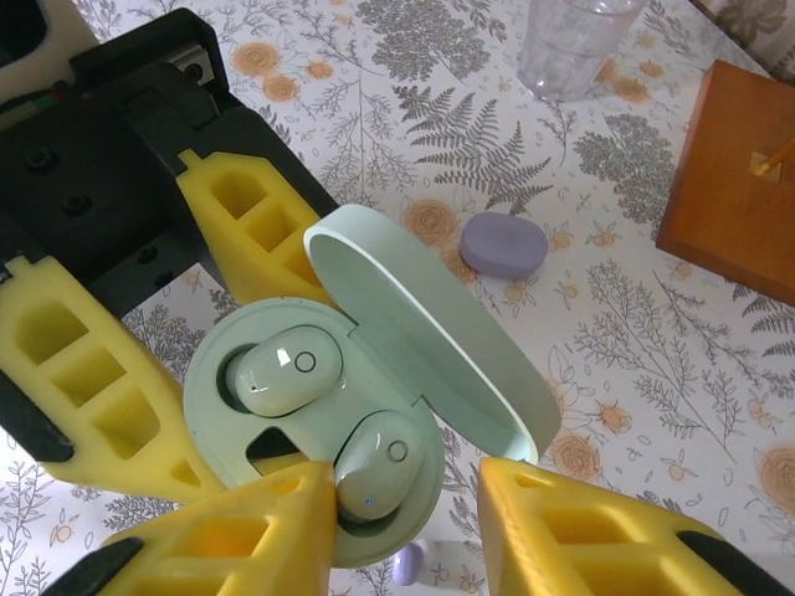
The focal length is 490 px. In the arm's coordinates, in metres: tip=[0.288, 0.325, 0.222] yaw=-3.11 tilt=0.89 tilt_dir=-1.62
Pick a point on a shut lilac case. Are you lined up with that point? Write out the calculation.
Shut lilac case: at (504, 242)
Spot straight below the gripper: (405, 483)
Offset right in the image: about 0.088 m
Offset up in the image: about 0.167 m
Image right, in the arm's axes = (cos(yaw), sin(yaw)) = (cos(-3.11), sin(-3.11)) = (-1.000, -0.032)
Image up, in the arm's axes = (-sin(yaw), cos(yaw)) = (0.032, -1.000)
Move = offset right * image right + offset up * image up = 0.088 * (-1.000, -0.032) + 0.167 * (0.032, -1.000) = (-0.083, -0.170) m
Goal = tip + move = (0.288, 0.325) + (-0.083, -0.170) = (0.205, 0.155) m
Distance to move = sqrt((-0.083)^2 + (-0.170)^2) = 0.189 m
Lined up (within 0.02 m)? 0.189 >= 0.02, so no
